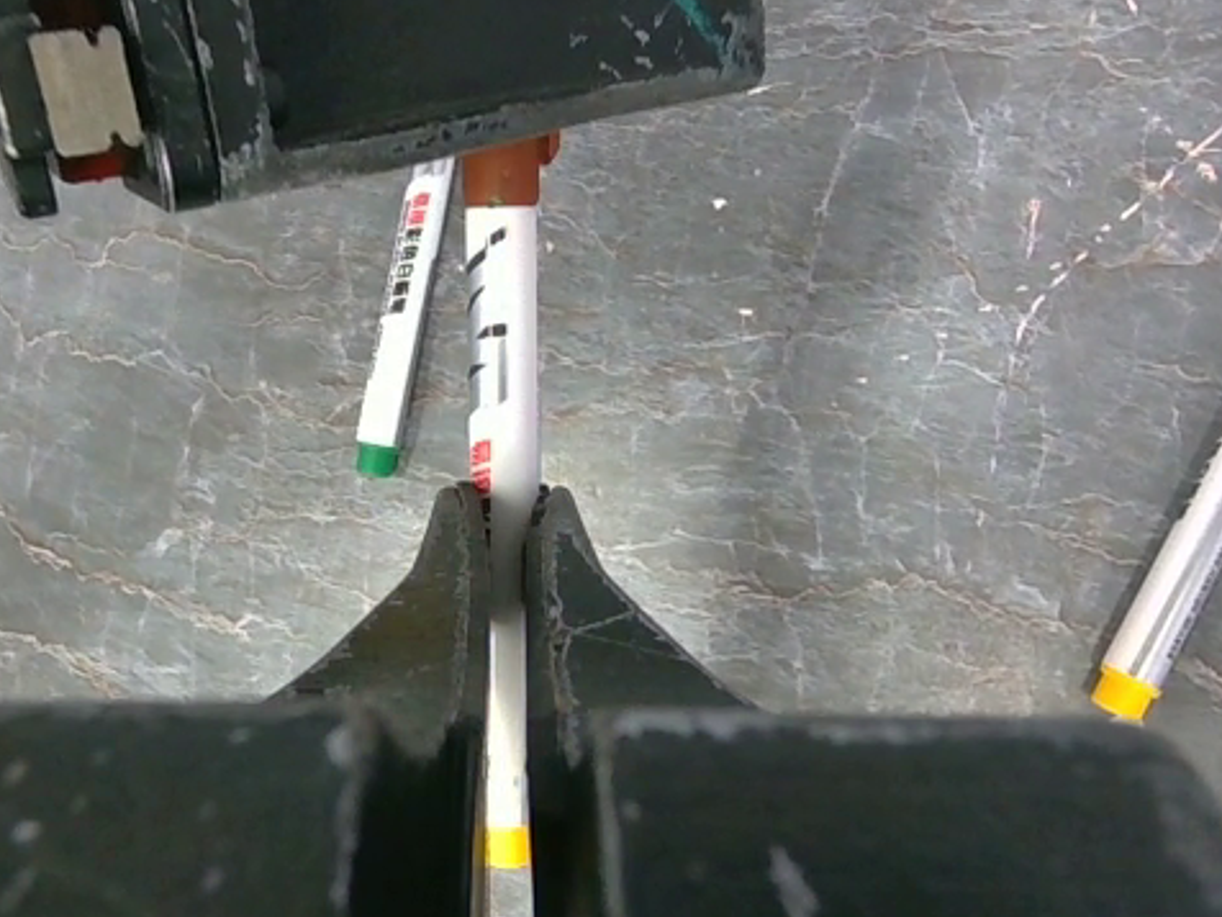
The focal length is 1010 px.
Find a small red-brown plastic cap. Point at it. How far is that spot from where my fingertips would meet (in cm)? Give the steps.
Where the fingertips would meet: at (513, 522), depth ≈ 14.9 cm
Small red-brown plastic cap: at (501, 175), depth ≈ 13.4 cm
Forward = object depth - fingertip depth = 13.4 - 14.9 = -1.5 cm
Right of the fingertips ≈ -0.1 cm
Down from the fingertips ≈ -4.8 cm
Total distance = √(forward² + right² + down²) = √((-1.5)² + (-0.1)² + (-4.8)²) = 5.0 cm
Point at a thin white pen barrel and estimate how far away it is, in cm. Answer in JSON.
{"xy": [501, 237], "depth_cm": 13.5}
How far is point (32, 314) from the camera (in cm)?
28.4
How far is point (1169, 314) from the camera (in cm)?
19.9
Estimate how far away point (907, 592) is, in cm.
20.8
